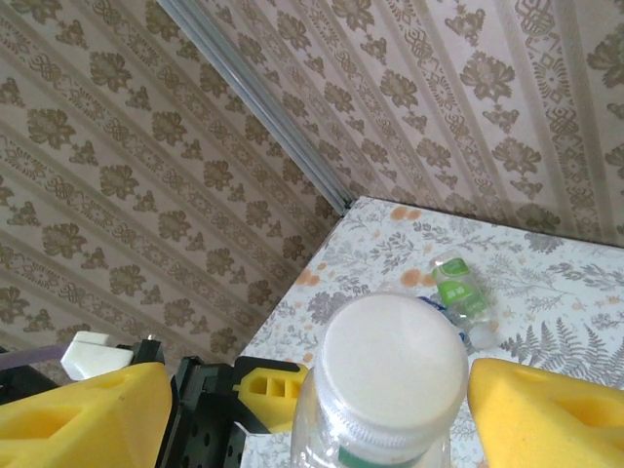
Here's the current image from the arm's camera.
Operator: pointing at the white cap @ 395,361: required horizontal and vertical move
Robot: 0.7 inches to the right, 0.3 inches up
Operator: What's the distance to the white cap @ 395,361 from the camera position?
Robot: 3.4 inches
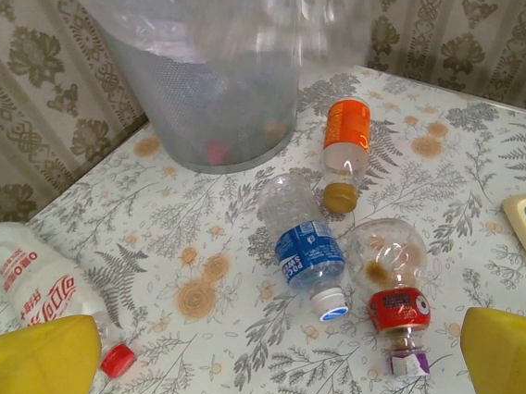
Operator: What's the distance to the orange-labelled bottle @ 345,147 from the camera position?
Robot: 17.4 inches
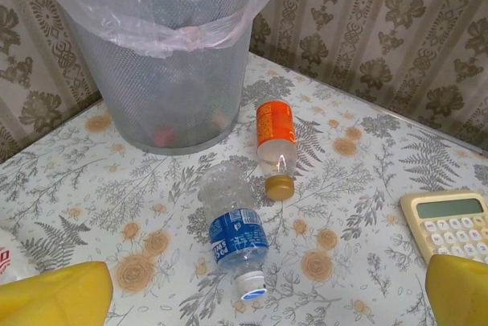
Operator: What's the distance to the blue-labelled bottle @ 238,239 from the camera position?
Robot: 13.2 inches
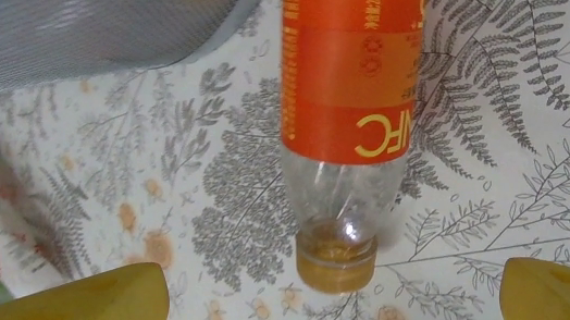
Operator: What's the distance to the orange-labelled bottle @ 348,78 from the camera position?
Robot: 6.0 inches
